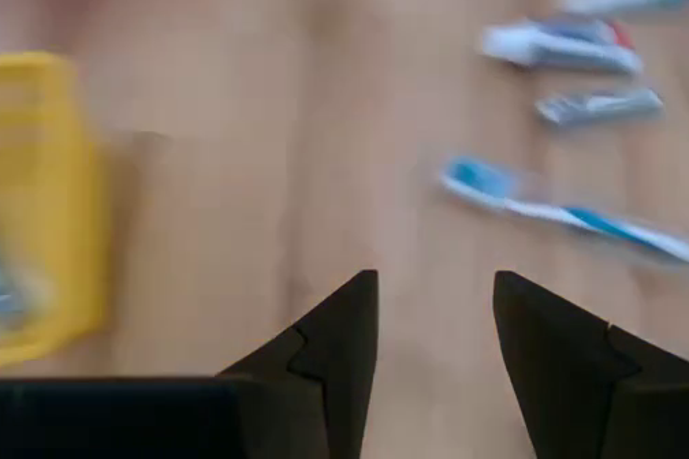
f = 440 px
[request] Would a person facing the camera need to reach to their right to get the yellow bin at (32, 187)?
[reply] yes
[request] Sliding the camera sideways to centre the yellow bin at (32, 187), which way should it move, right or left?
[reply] left
